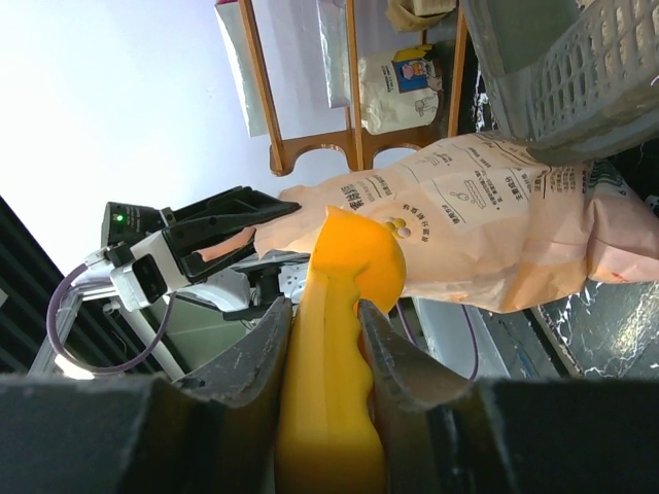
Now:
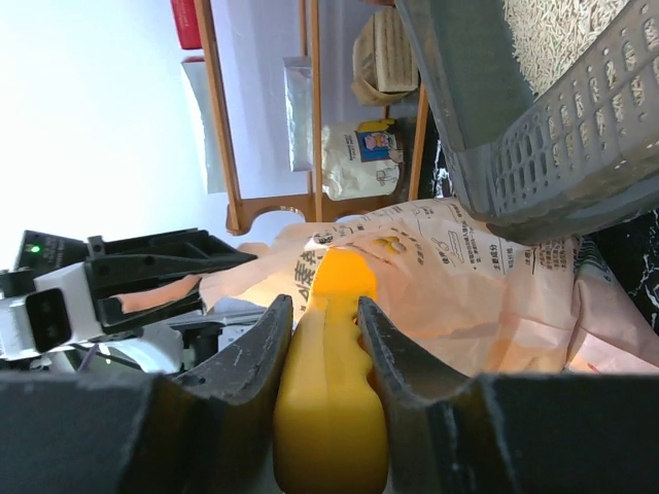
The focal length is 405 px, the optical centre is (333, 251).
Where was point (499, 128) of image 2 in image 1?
[541, 48]
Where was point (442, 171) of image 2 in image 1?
[482, 96]
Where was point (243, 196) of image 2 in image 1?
[284, 136]
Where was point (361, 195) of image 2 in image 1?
[401, 127]
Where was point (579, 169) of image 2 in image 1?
[616, 86]
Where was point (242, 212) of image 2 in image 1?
[284, 153]
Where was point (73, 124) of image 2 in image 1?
[118, 78]
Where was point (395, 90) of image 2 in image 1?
[432, 12]
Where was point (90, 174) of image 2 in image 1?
[138, 126]
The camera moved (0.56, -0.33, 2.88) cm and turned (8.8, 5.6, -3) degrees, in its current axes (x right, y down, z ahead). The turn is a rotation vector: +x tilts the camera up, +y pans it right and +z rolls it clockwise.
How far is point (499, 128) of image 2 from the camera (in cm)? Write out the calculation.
Same point in image 1: (541, 48)
Lens distortion: small
With the camera's turn undone = (541, 48) rotated by (-8.8, -5.6, 3) degrees = (491, 136)
Disparity in x = 491 - 499 = -8 px, too small to triangulate
Depth by eye ~ 29.9 cm
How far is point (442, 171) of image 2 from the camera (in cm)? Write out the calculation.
Same point in image 1: (482, 96)
Lens distortion: small
With the camera's turn undone = (482, 96) rotated by (-8.8, -5.6, 3) degrees = (439, 174)
Disparity in x = 439 - 442 = -3 px, too small to triangulate
Depth by eye ~ 53.7 cm
